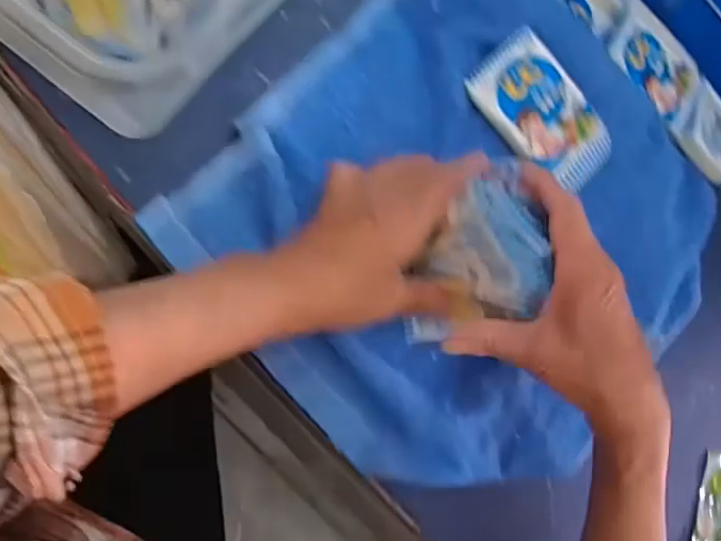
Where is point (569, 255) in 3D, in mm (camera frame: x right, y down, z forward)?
(114, -8, 346)

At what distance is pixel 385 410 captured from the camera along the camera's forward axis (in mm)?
400

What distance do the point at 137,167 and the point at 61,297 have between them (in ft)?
0.453

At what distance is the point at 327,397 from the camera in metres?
0.397

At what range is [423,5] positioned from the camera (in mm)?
451

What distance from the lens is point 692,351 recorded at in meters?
0.549

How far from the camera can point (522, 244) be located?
0.351 metres

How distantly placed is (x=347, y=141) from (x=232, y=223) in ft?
0.322

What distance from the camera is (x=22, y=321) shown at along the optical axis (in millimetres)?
235

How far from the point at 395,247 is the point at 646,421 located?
0.172m

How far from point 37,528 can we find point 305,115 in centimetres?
30.6

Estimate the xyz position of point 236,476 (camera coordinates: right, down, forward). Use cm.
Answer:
(-17.9, 31.2, 94.7)

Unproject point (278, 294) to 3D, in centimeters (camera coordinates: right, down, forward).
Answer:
(-3.9, 1.1, 31.3)

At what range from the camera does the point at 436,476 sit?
40.2 cm

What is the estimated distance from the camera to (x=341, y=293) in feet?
1.111

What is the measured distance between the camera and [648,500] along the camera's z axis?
32.9cm
